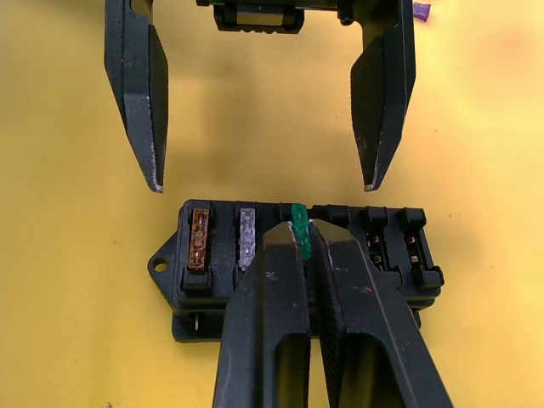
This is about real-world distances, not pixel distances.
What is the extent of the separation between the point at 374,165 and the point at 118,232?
10.1cm

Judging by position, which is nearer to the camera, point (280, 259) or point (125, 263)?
point (280, 259)

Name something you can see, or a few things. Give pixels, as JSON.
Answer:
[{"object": "green fuse", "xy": [297, 232]}]

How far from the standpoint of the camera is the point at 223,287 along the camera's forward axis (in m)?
0.11

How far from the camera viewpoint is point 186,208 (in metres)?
0.12

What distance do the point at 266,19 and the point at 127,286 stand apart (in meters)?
0.12

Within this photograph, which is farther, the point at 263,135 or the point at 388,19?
the point at 263,135

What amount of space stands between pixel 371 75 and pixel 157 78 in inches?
2.89

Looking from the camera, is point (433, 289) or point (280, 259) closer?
point (280, 259)

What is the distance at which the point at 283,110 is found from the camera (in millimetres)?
180

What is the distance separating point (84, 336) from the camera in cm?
11.3

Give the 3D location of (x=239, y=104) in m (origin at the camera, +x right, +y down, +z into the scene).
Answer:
(-0.017, -0.052, 0.176)

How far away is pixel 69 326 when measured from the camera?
113 mm

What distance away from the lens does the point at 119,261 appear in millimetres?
127

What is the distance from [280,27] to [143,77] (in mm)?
70

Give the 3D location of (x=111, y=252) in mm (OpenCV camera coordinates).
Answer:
(-62, 19, 128)

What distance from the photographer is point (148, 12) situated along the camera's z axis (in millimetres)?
112

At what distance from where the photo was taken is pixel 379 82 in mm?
112
